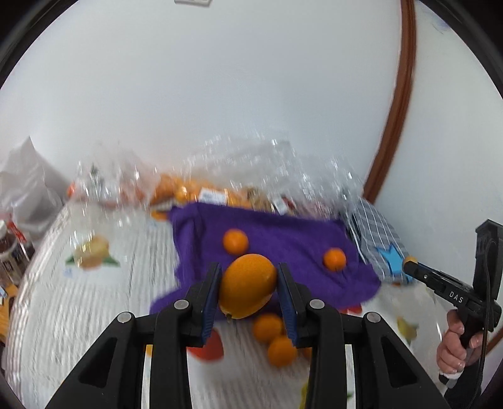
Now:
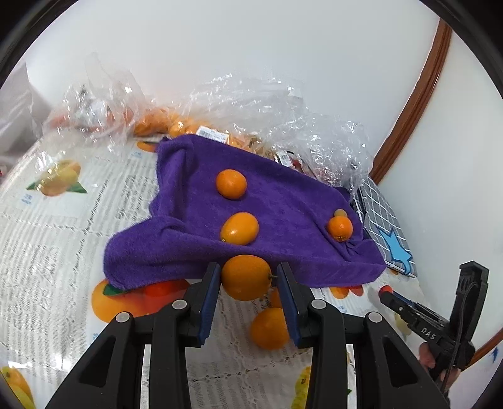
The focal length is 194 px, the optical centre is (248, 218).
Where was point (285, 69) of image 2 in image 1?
[267, 117]
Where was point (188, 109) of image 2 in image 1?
[188, 174]
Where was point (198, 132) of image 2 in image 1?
[201, 196]
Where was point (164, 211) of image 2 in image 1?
[187, 275]
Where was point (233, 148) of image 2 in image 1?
[233, 208]
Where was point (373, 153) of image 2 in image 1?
[363, 175]
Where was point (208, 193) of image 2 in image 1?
[218, 253]
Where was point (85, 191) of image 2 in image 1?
[118, 262]
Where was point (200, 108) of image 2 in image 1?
[199, 169]
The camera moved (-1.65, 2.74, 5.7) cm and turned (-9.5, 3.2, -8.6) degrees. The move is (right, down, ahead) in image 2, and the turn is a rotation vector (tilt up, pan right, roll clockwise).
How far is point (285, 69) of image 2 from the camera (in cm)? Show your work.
In image 1: (267, 117)
Lens distortion: too large to triangulate
Estimated depth ≈ 35.6 cm
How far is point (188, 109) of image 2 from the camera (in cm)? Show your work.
In image 1: (188, 174)
Lens distortion: too large to triangulate
Estimated depth ≈ 31.3 cm
